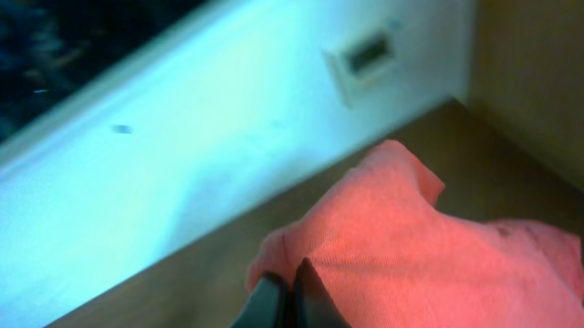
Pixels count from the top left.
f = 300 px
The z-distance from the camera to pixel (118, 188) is 21.0in.
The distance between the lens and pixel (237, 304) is 22.3in.
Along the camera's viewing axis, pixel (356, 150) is 25.7in out.
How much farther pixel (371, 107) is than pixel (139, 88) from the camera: 7.7in.
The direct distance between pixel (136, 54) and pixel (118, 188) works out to 10.0in.
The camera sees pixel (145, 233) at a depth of 25.3in.
